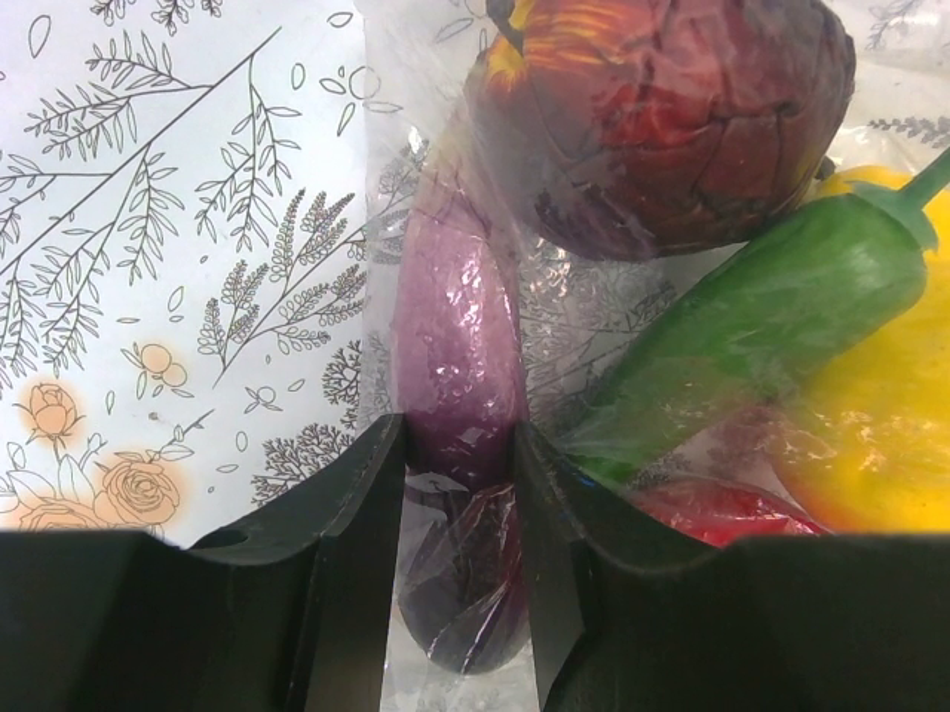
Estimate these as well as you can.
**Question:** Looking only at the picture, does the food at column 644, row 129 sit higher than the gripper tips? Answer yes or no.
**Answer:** Yes.

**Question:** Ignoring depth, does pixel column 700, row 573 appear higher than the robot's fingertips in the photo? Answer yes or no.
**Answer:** No.

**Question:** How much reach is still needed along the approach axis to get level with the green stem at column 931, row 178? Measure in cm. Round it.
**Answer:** Close to 2 cm.

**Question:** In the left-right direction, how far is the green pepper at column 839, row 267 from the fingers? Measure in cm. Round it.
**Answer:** Probably 7 cm to the right.

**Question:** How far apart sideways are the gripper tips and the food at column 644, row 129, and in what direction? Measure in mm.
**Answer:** That's 32 mm to the right.

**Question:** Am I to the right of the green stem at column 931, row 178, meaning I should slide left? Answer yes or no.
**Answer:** No

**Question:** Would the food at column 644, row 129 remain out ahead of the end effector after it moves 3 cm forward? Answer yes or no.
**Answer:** No

